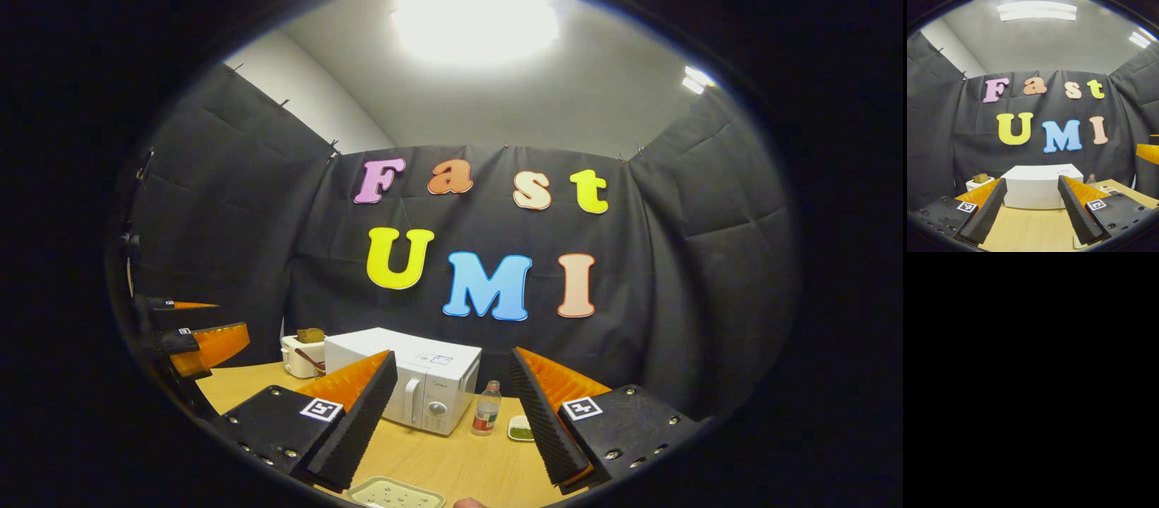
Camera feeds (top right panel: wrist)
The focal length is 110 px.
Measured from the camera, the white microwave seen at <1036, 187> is 0.496 meters away.
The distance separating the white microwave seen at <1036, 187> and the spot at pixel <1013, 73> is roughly 1.396 meters.
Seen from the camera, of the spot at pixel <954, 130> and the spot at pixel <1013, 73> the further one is the spot at pixel <1013, 73>.
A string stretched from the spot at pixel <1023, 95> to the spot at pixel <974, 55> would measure 2.355 meters.
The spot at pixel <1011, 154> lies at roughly 0.980 meters from the camera.
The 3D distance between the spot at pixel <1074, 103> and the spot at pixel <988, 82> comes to 1.066 meters.
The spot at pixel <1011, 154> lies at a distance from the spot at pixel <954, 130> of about 0.696 meters.
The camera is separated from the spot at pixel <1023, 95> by 1.166 meters.
